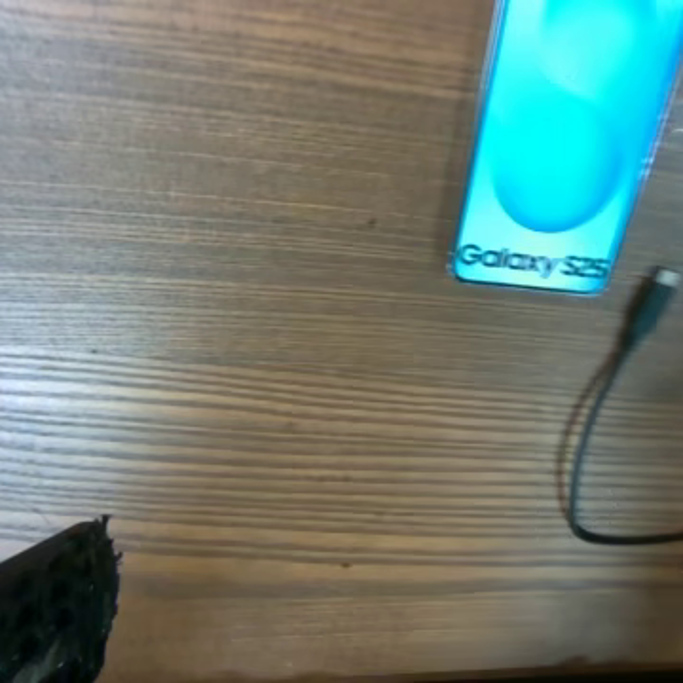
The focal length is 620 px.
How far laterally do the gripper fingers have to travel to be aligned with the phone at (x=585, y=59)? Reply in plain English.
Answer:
6.1 cm right, approximately.
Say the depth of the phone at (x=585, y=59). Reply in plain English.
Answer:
I'd estimate 21.8 cm.
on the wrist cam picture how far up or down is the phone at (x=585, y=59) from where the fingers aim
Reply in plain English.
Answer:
Just 6.7 cm up.
